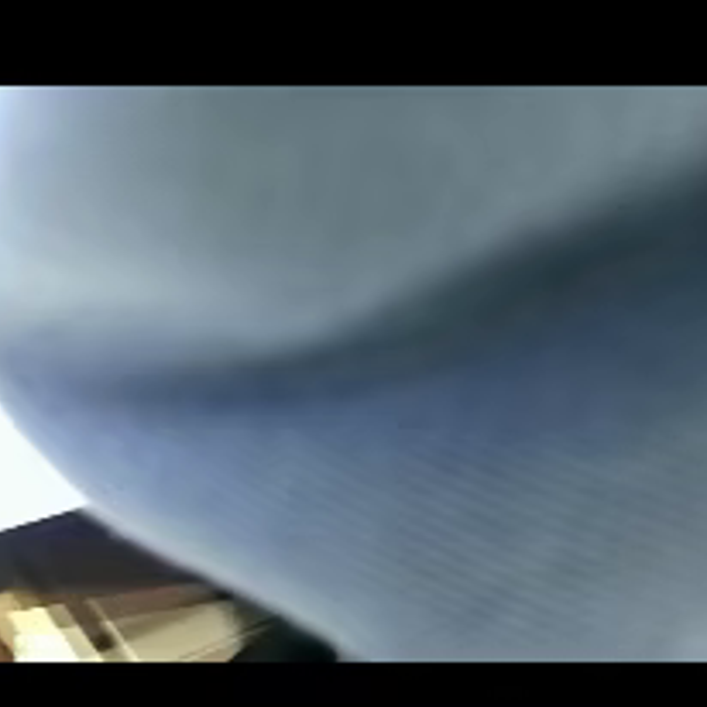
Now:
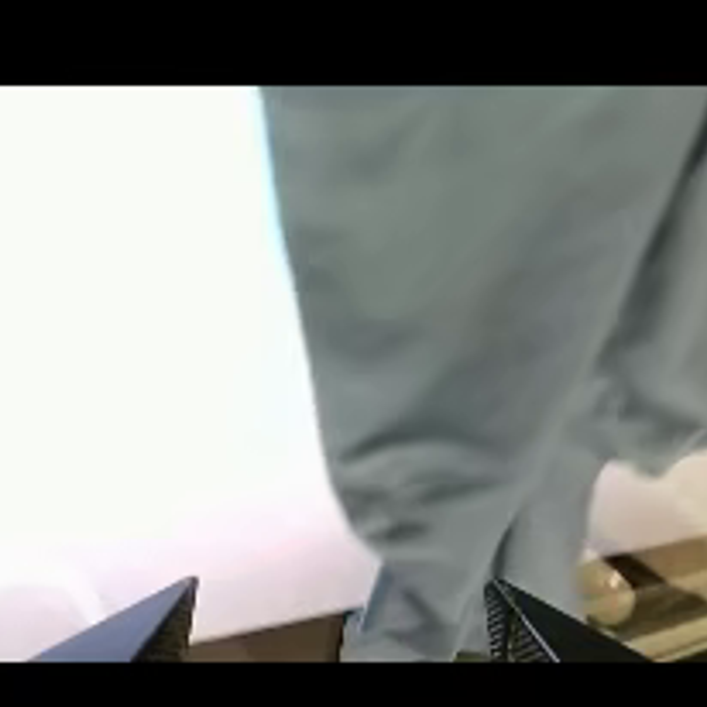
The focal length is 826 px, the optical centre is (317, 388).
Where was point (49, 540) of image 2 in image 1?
out of view
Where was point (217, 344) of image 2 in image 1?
out of view
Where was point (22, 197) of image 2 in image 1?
out of view
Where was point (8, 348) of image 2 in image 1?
out of view
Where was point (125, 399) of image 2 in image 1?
out of view
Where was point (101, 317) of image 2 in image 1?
out of view
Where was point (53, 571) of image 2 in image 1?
out of view
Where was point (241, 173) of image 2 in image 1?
out of view
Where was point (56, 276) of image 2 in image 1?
out of view
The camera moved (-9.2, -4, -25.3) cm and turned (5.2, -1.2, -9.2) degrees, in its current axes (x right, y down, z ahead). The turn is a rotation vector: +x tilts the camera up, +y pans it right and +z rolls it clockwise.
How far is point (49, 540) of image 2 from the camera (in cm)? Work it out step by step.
In image 1: out of view, so can't triangulate
Depth by eye ~ 26.9 cm
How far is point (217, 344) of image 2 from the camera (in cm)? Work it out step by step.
In image 1: out of view, so can't triangulate
Depth by eye ~ 25.9 cm
